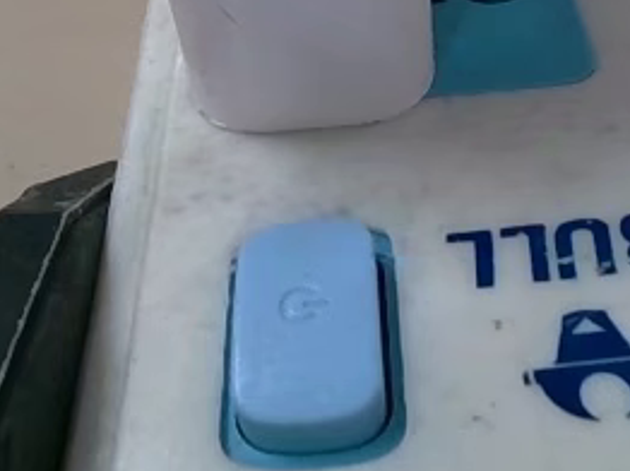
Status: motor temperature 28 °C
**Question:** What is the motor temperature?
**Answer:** 28 °C

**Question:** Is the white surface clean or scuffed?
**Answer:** The white surface is scuffed and marked.

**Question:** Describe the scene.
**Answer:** A light blue rounded block sits in a blue-edged rectangular area on a scuffed white surface. Dark blue lettering and a graphic are printed to the right, and a pale rounded object is at the top. A dark object shows at the left edge.

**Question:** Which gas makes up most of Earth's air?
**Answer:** Nitrogen

**Question:** Determine whether pixel (474, 37) is located at a distance greater than 20 centimetres from the camera. Yes or no?
**Answer:** no

**Question:** Using depth, how far is the point seen at (554, 255) from the point seen at (306, 340)? Report lengths in centimetres.
**Answer:** 2.1 centimetres

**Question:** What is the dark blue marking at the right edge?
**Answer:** Printed lettering and a graphic

